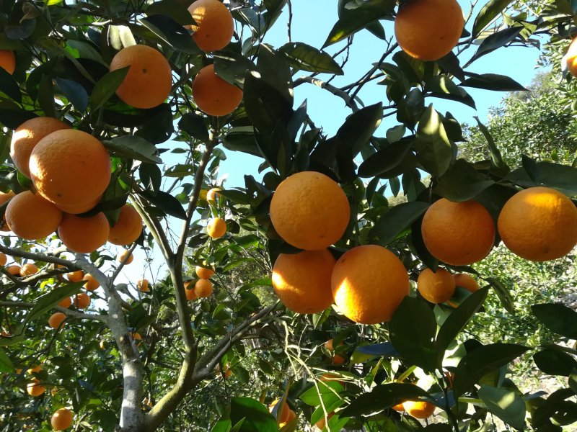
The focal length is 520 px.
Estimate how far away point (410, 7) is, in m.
0.58
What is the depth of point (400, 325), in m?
0.46
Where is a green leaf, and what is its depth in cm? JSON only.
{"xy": [383, 398], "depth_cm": 49.6}
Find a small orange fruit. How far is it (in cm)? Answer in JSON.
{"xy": [71, 167], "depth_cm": 47.4}
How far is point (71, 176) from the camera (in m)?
0.48
